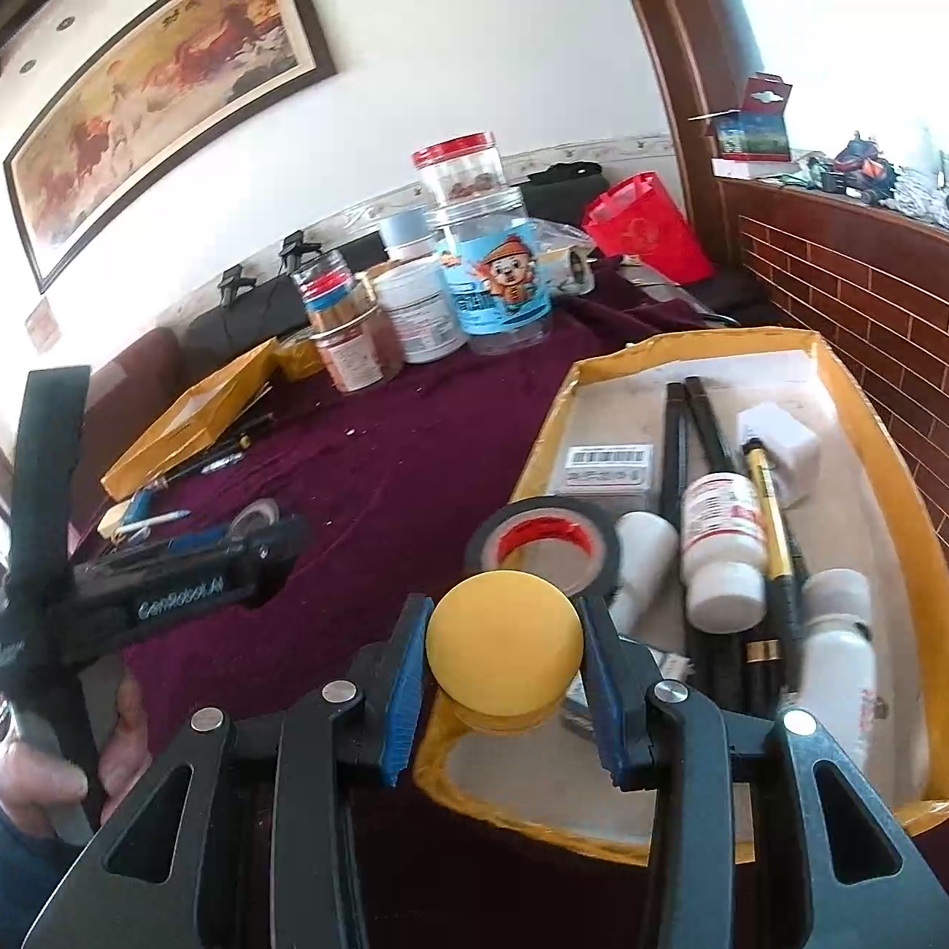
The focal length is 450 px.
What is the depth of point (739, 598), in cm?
14.0
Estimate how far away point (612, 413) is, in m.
0.310
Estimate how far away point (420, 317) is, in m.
0.454
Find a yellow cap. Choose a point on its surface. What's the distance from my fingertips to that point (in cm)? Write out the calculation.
Where the fingertips would meet: at (502, 616), depth: about 12.9 cm
Yellow cap: at (505, 644), depth: about 10.3 cm
Forward = object depth - fingertip depth = 10.3 - 12.9 = -2.6 cm
Right of the fingertips: about 0.1 cm
Down from the fingertips: about -0.1 cm
Distance = sqrt(forward^2 + right^2 + down^2) = sqrt((-2.6)^2 + 0.1^2 + (-0.1)^2) = 2.6 cm
